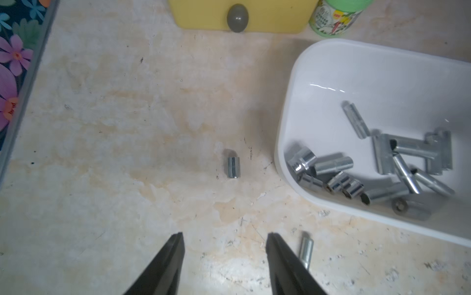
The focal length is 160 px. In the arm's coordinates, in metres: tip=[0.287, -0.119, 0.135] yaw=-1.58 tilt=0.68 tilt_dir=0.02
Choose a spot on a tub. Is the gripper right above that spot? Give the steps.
Tub: pixel (357, 74)
Where the gripper would land: (231, 210)
Offset right in the picture ≈ 0.160 m
Offset up in the picture ≈ 0.156 m
Picture right, in the arm's axes = (cos(yaw), sin(yaw)) = (cos(-1.58), sin(-1.58)) = (-0.009, -1.000)
Picture up, in the arm's axes = (-sin(yaw), cos(yaw)) = (1.000, -0.009)
Move = offset right × picture right + offset up × picture up = 0.160 × (-0.009, -1.000) + 0.156 × (1.000, -0.009) = (0.155, -0.161) m
Target = tip + move = (0.287, -0.119) + (0.155, -0.161) = (0.442, -0.280) m
Distance to move = √(0.155² + (-0.161)²) = 0.223 m
Lined up (within 0.02 m)? 0.223 ≥ 0.02, so no
